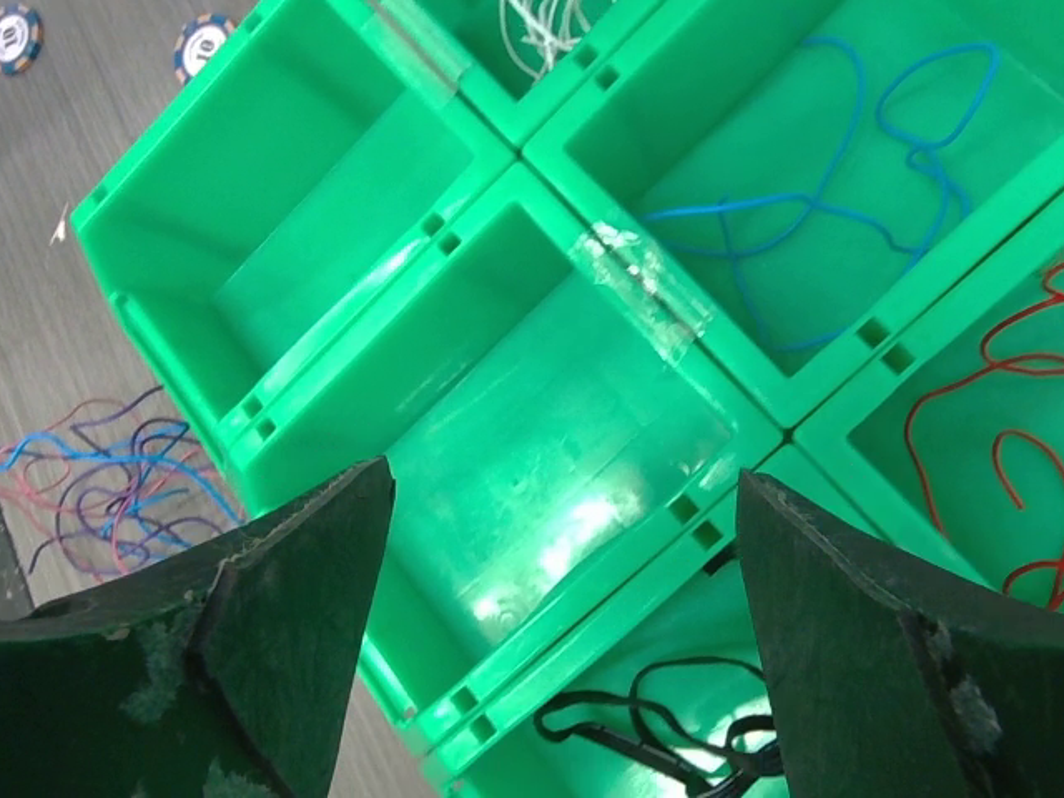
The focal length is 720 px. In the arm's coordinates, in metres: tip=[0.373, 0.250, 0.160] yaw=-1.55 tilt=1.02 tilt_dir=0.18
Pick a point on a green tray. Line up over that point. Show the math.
Green tray: at (704, 120)
Spot straight below the gripper: (653, 486)
Offset right in the image ≈ 0.024 m
Offset up in the image ≈ 0.140 m
Image right, in the arm's axes = (cos(yaw), sin(yaw)) = (cos(-1.55), sin(-1.55)) = (0.021, -1.000)
Image up, in the arm's axes = (-sin(yaw), cos(yaw)) = (1.000, 0.021)
Move = offset right × image right + offset up × image up = 0.024 × (0.021, -1.000) + 0.140 × (1.000, 0.021) = (0.141, -0.021) m
New position = tip + move = (0.373, 0.250) + (0.141, -0.021) = (0.514, 0.229) m
Distance to move = √(0.141² + (-0.021)²) = 0.143 m
Already lined up (within 0.02 m)? 0.143 ≥ 0.02, so no
